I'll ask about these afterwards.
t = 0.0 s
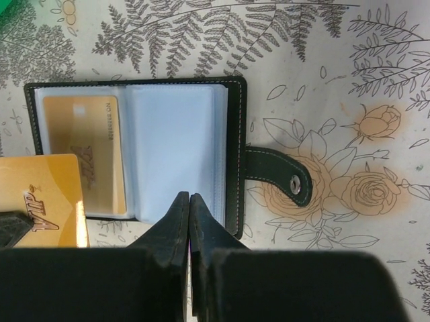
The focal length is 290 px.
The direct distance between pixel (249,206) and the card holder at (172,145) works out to 2.5 inches.
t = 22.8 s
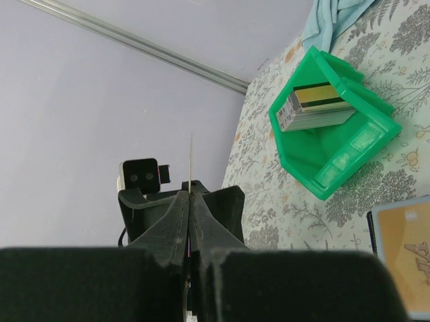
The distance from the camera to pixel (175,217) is 4.2 inches.
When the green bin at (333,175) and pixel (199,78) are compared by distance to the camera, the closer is the green bin at (333,175).
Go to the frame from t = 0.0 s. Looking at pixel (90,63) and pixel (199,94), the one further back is pixel (90,63).
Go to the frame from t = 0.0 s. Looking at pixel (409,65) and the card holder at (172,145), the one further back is the card holder at (172,145).
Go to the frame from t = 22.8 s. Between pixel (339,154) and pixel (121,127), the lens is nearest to pixel (339,154).
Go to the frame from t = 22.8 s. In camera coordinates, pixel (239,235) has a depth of 9.2 inches.
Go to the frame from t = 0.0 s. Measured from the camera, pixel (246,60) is 6.8 inches away.
